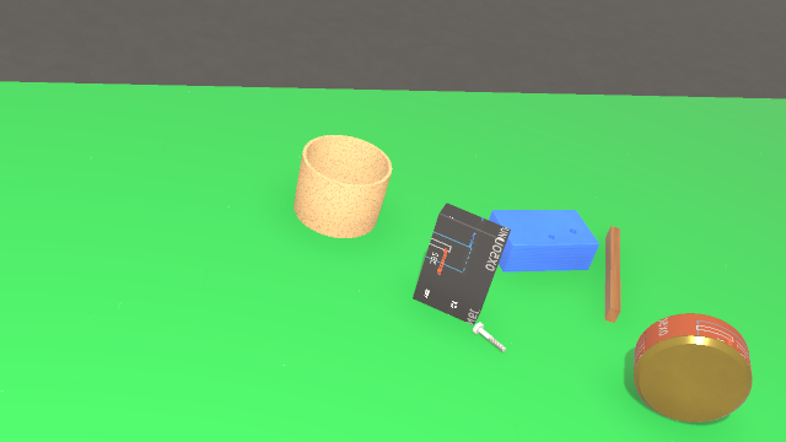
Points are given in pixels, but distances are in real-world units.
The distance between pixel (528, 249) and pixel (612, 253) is 9.3 cm.
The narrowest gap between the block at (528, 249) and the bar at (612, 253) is 1.6 cm.
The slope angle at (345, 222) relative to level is 88°.
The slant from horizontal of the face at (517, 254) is 90°.
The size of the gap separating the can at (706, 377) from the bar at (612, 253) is 6.6 cm.
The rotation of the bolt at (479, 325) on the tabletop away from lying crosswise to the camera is 46°.
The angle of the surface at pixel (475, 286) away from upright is 0°.
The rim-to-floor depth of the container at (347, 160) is 5.1 cm.
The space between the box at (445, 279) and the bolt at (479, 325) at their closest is 0.5 cm.
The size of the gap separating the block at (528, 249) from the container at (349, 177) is 9.8 cm.
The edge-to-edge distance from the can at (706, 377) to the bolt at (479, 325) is 9.8 cm.
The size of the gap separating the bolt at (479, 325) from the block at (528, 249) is 8.5 cm.
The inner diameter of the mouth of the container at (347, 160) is 7.2 cm.
